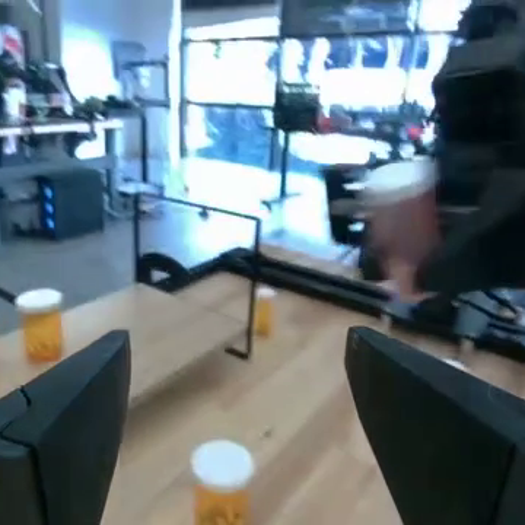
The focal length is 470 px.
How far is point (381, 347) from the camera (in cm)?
9.1
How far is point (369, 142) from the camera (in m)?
3.993
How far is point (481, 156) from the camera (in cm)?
24.8
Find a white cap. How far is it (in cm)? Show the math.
Location: (223, 461)
Edges: (191, 466), (254, 466)
Size in the image = 254 - 191 = 63 px
True size ~ 4.5 cm
Depth = focal length * true size / size in the image = 470 * 4.5 / 63 = 33.6 cm
